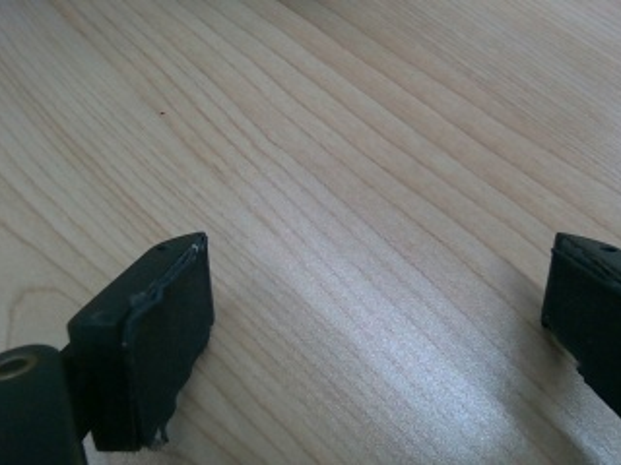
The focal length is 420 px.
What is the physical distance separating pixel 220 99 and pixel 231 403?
94 mm

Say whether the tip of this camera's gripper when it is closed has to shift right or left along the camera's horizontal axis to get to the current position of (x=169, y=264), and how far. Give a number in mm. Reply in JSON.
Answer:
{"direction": "left", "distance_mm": 41}

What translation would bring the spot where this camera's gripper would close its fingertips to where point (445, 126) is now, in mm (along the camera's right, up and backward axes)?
(25, 39, -18)

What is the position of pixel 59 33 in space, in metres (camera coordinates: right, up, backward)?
(-0.092, 0.074, -0.162)

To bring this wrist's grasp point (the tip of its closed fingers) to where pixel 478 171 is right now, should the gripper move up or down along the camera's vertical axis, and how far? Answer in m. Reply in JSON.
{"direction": "up", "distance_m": 0.024}

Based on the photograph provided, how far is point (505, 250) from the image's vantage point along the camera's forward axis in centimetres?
10.8

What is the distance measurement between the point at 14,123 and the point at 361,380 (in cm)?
13.4

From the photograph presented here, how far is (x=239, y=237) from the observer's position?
0.378 ft

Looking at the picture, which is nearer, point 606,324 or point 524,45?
point 606,324

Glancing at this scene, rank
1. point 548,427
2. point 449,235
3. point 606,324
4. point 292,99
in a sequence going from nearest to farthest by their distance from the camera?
1. point 606,324
2. point 548,427
3. point 449,235
4. point 292,99

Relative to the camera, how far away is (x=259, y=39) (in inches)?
6.05

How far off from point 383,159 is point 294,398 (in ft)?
0.23

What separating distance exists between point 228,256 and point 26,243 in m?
0.06

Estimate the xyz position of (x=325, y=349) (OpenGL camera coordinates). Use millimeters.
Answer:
(4, -28, -99)

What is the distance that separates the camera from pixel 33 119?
0.14m

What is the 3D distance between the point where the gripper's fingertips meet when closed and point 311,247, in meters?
0.02

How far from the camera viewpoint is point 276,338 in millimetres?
101

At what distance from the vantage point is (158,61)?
15.1 cm

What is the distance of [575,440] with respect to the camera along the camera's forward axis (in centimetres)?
8.6

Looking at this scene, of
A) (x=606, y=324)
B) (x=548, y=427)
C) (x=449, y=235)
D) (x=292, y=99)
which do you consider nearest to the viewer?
(x=606, y=324)

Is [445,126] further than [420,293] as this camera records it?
Yes

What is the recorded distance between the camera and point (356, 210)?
4.60 inches

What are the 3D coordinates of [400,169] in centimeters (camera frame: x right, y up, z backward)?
(2.7, 1.9, -12.2)

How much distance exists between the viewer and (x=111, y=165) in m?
0.13

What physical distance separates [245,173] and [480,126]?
7.4 centimetres

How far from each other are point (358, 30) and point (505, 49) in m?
0.05

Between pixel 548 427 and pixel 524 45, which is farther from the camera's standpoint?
pixel 524 45
